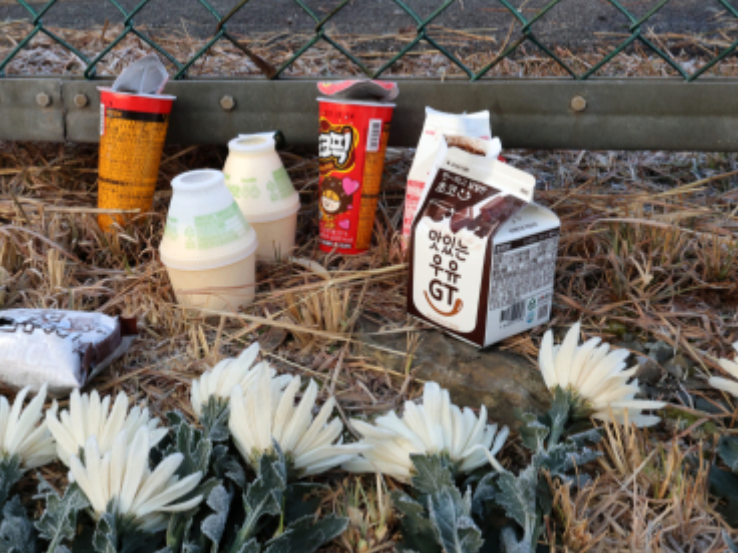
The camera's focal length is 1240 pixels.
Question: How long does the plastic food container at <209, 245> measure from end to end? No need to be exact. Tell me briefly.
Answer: In real life, the plastic food container at <209, 245> is about 10 centimeters long.

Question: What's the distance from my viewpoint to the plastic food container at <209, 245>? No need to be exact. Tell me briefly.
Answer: From the viewpoint of this photo, the plastic food container at <209, 245> is 90 centimeters away.

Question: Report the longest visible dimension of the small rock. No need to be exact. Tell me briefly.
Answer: End to end, the small rock spans about 14 centimeters.

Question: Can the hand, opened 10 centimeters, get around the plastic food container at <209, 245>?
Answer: Yes.

